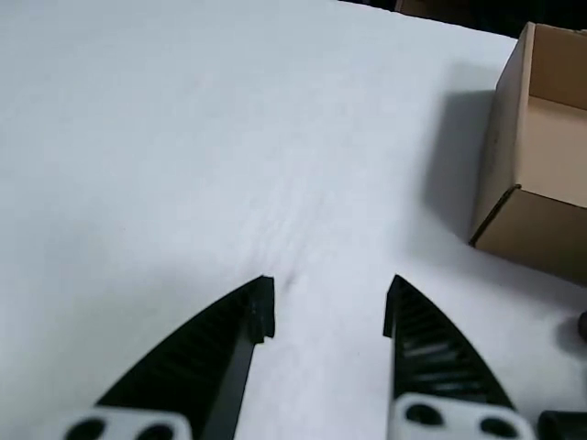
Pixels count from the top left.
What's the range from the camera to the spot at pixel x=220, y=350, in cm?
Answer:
9.7
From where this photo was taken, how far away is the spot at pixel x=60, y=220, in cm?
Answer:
22.4
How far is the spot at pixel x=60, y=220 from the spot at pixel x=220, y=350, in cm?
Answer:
17.0
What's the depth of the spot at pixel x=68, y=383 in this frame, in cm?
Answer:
17.7
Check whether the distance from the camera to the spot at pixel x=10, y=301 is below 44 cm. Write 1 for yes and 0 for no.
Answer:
1
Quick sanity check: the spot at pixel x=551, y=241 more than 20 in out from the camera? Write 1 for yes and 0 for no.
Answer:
0
